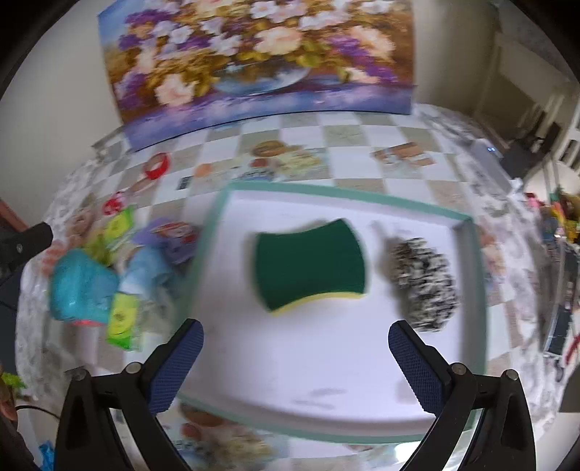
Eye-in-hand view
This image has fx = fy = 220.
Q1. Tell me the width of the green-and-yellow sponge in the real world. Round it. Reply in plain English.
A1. The green-and-yellow sponge is approximately 0.06m in width.

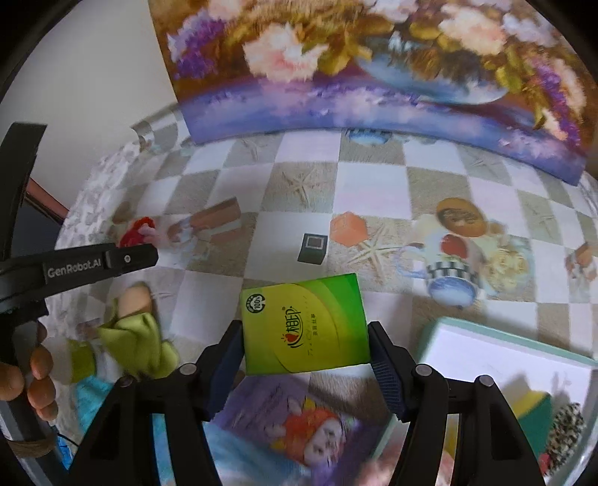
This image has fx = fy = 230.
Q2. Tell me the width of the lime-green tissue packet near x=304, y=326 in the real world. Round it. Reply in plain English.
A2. The lime-green tissue packet near x=304, y=326 is approximately 0.06m in width.

